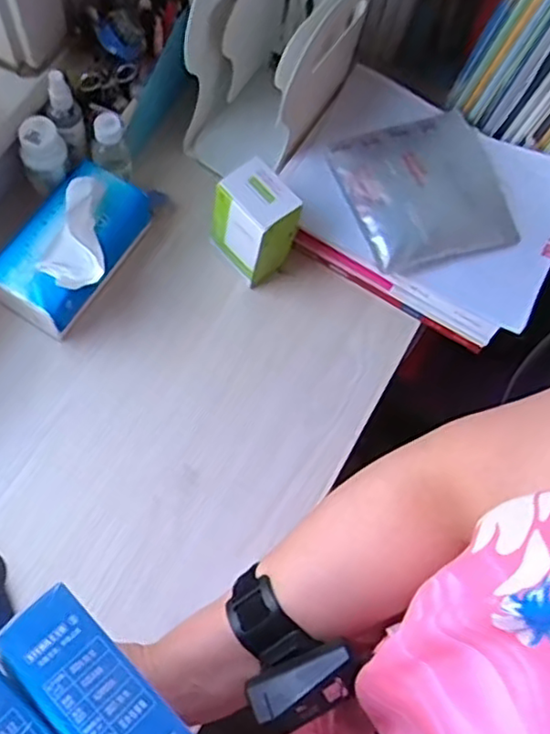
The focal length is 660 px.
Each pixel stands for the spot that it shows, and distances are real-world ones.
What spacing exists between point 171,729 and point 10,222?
0.664 metres

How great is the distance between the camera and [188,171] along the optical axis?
0.839m

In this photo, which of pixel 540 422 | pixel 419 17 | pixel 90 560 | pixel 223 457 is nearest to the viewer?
pixel 540 422

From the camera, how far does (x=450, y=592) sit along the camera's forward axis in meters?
0.304

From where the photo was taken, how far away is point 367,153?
2.621 feet

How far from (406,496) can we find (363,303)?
0.451m

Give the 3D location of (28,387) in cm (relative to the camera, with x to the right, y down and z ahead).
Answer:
(-27.4, 2.4, 70.5)

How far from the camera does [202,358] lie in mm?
742

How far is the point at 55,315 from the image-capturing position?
0.680m

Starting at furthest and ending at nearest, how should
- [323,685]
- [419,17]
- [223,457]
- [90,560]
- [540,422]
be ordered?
[419,17] > [223,457] > [90,560] > [323,685] > [540,422]

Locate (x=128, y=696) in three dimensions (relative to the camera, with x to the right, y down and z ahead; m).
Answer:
(-0.062, 0.140, 0.265)

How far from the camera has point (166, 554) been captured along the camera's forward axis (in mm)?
663

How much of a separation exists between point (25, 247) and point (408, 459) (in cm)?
48.7

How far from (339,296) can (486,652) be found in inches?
22.63

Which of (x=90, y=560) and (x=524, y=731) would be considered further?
(x=90, y=560)

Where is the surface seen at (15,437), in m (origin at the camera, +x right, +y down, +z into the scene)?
(-0.282, 0.078, 0.685)

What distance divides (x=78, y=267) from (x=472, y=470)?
1.536ft

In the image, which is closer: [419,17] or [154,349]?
[154,349]

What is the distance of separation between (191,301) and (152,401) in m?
0.127

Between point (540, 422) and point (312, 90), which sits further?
point (312, 90)

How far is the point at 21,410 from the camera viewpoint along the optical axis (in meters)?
0.697

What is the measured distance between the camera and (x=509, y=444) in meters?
0.340

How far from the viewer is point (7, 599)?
608 millimetres
